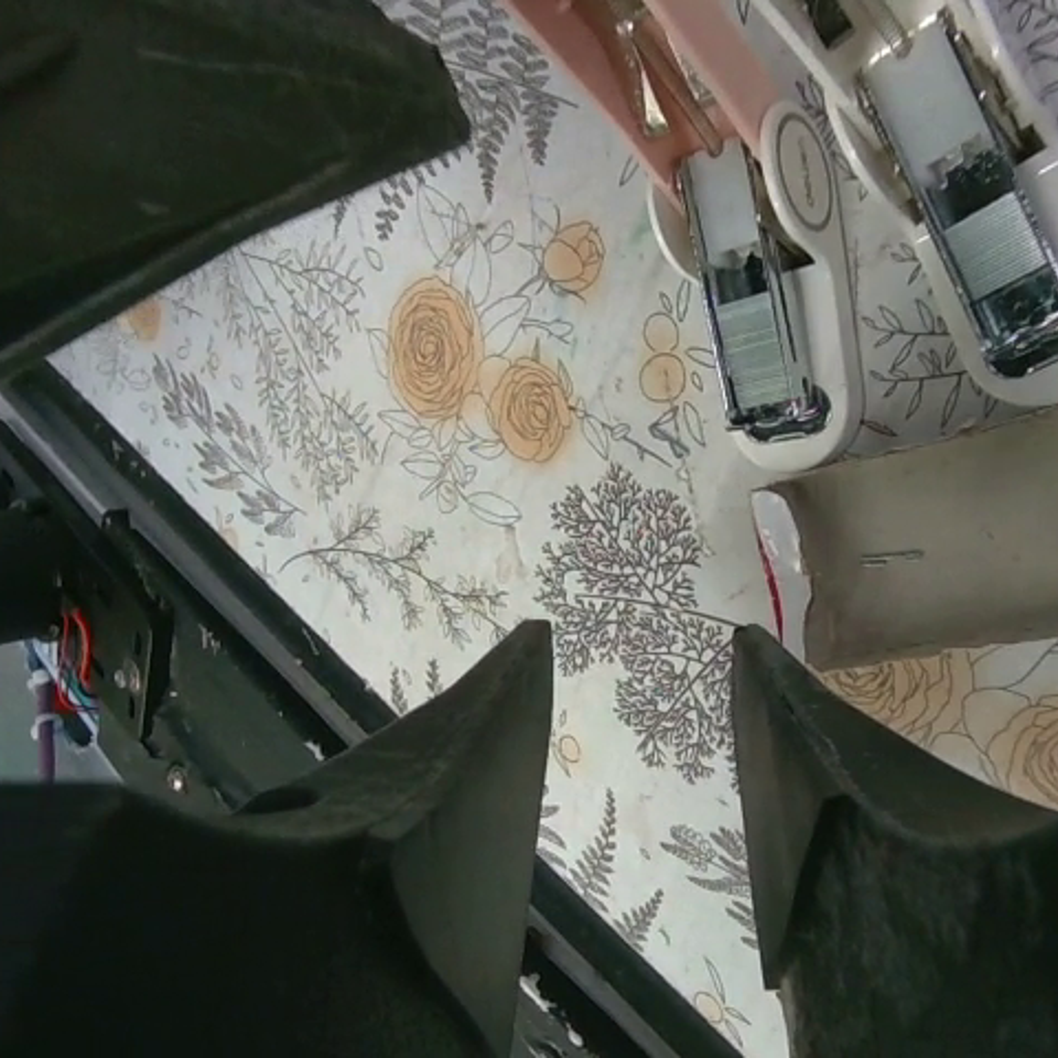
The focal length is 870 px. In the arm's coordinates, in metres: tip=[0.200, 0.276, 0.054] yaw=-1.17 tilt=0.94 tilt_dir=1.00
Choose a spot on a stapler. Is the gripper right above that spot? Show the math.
Stapler: at (741, 199)
Where the gripper would land: (775, 600)
Offset right in the picture ≈ 0.004 m
Offset up in the picture ≈ 0.079 m
Picture right, in the arm's axes = (cos(yaw), sin(yaw)) = (cos(-1.17), sin(-1.17)) = (0.390, -0.921)
Picture up, in the arm's axes = (-sin(yaw), cos(yaw)) = (0.921, 0.390)
Move = offset right × picture right + offset up × picture up = 0.004 × (0.390, -0.921) + 0.079 × (0.921, 0.390) = (0.074, 0.027) m
New position = tip + move = (0.200, 0.276) + (0.074, 0.027) = (0.274, 0.303) m
Distance to move = √(0.074² + 0.027²) = 0.079 m
Lined up (within 0.02 m)? 0.079 ≥ 0.02, so no
